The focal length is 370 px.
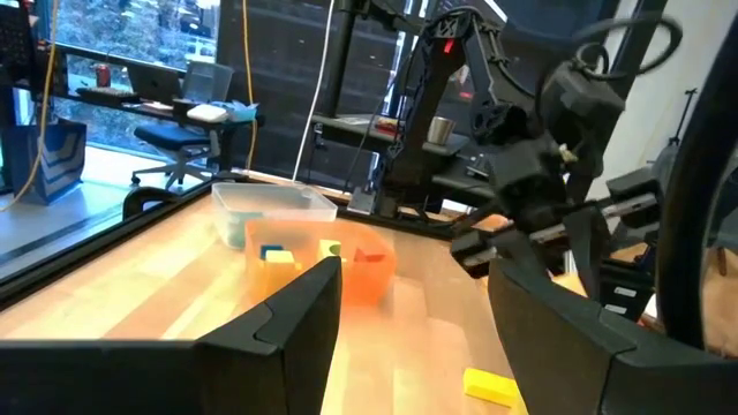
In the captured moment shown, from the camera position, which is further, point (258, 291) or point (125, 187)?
point (125, 187)

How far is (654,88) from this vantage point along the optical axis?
2.852 metres

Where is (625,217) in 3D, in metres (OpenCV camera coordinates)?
(0.221, 0.005, 0.323)

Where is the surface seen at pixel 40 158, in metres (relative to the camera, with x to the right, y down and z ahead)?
(-2.169, -0.347, 2.417)

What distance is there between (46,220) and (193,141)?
3.623 feet

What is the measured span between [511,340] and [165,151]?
11.424 ft

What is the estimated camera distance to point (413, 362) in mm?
412

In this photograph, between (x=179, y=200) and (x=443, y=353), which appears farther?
(x=179, y=200)

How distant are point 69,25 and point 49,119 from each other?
1139 millimetres

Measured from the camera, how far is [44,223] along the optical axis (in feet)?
7.484

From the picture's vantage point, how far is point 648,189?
29.9 cm

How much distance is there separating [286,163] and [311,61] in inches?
36.15

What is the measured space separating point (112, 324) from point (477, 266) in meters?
0.373

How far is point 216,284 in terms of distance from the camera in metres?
0.471

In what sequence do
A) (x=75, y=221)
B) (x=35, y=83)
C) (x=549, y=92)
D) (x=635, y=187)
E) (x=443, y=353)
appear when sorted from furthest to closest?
1. (x=75, y=221)
2. (x=35, y=83)
3. (x=443, y=353)
4. (x=549, y=92)
5. (x=635, y=187)

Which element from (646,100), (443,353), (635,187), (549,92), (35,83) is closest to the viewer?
(635,187)

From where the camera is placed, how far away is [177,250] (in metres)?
0.527

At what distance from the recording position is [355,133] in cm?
117.9

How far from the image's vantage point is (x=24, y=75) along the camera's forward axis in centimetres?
200.1

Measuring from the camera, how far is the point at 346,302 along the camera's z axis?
0.485 metres

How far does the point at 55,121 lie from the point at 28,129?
0.189 metres

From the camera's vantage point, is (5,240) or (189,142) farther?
(189,142)

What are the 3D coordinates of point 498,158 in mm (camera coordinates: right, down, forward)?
(112, -47, 331)
